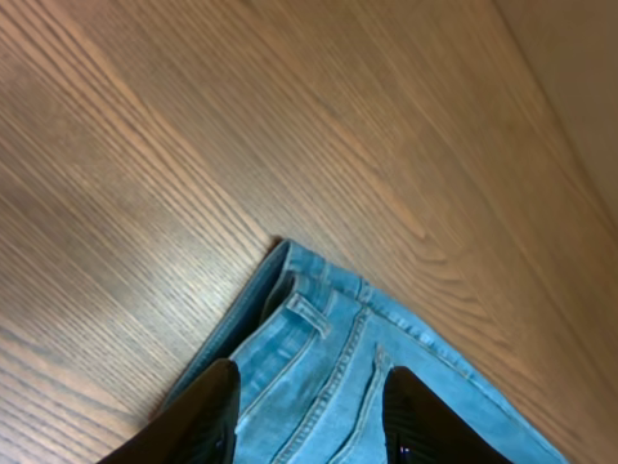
In the depth comparison of the spot at x=98, y=66 and the spot at x=596, y=259, the closer one is the spot at x=98, y=66.
From the viewpoint, the spot at x=607, y=258 is farther than the spot at x=152, y=223 by approximately 25.9 centimetres.
Of the two, the spot at x=493, y=334 and the spot at x=99, y=279, the farther is the spot at x=493, y=334.
The photo places the spot at x=349, y=407 at a depth of 32.6 centimetres.
The 3D distance between the spot at x=99, y=279 and the spot at x=607, y=258 comes to 61.7 centimetres.
